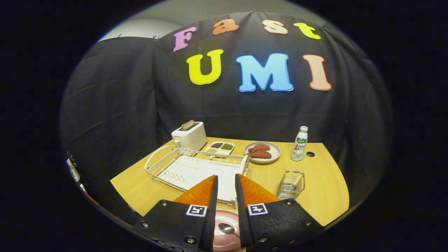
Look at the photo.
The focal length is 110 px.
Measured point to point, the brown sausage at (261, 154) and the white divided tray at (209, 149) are 31.2cm apart.
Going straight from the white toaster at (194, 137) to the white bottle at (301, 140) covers 57.0cm.
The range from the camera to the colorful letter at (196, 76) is 76.2cm.
